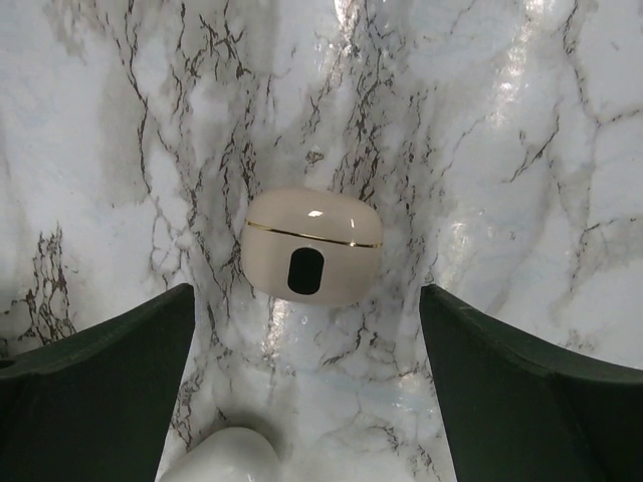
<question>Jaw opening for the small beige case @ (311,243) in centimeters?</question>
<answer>To fit around the small beige case @ (311,243), the fingers should spread 5.3 cm.</answer>
